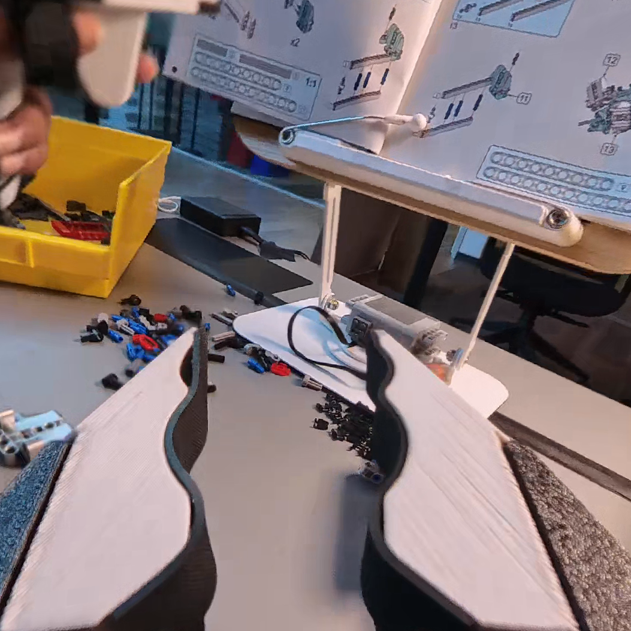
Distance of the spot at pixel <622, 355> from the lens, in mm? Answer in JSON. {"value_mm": 2833}
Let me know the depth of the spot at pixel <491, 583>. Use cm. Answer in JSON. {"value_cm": 6.4}
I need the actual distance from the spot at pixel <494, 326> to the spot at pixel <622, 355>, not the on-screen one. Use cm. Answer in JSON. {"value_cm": 115.7}
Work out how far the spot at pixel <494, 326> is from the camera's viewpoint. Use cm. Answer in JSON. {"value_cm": 220.3}
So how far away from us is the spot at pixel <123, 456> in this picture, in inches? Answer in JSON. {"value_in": 3.3}
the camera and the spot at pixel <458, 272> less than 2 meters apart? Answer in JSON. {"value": false}
